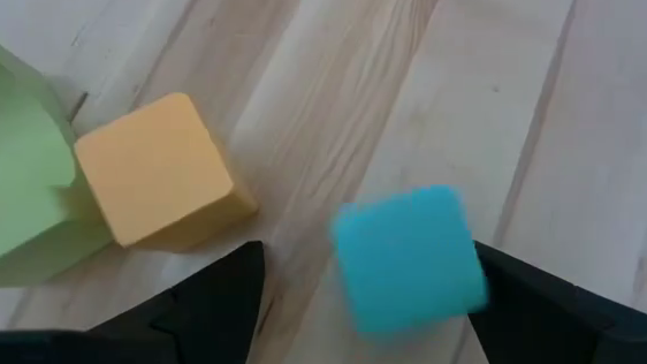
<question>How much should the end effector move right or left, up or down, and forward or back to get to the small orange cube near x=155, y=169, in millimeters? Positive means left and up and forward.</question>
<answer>[47, 32, -18]</answer>
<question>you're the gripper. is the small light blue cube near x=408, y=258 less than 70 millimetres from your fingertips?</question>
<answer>yes</answer>
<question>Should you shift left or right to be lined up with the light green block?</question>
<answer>left</answer>
